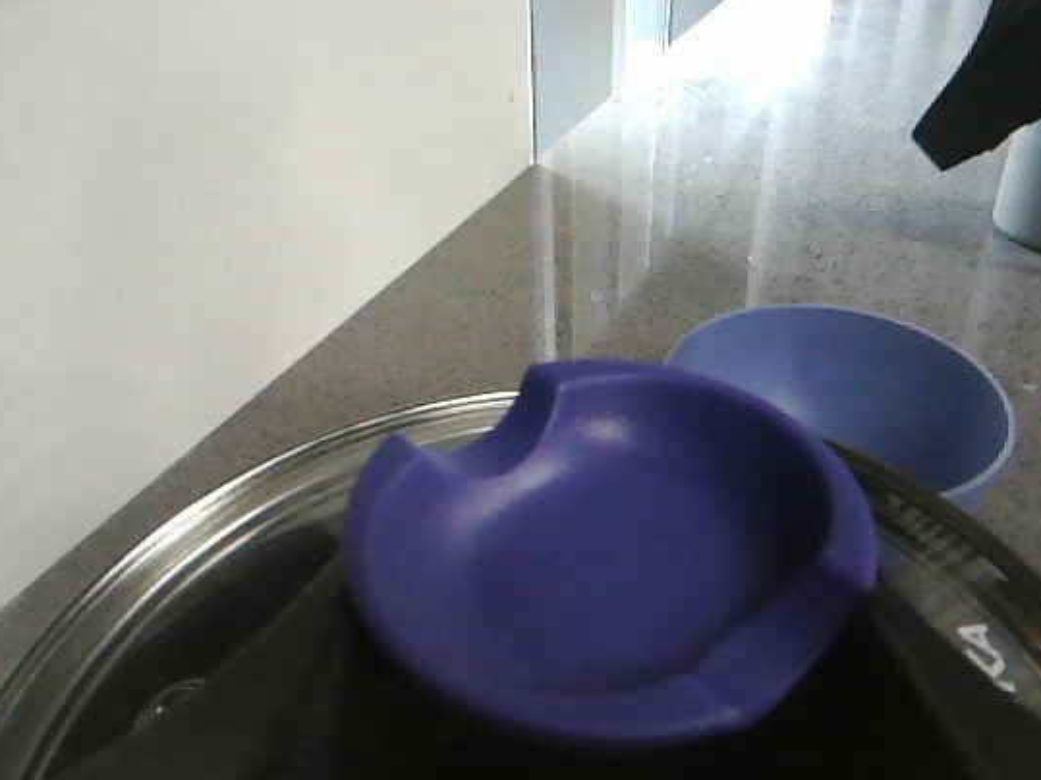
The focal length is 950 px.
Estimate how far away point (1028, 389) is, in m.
0.539
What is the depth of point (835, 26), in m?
1.201
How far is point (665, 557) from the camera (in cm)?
12.2
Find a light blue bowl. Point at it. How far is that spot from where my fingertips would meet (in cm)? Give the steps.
Where the fingertips would meet: pixel (604, 612), depth: about 11.6 cm
Light blue bowl: pixel (870, 381), depth: about 47.3 cm
Forward = object depth - fingertip depth = 47.3 - 11.6 = 35.7 cm
Right of the fingertips: about 13.1 cm
Down from the fingertips: about -1.4 cm
Distance = sqrt(forward^2 + right^2 + down^2) = sqrt(35.7^2 + 13.1^2 + (-1.4)^2) = 38.1 cm
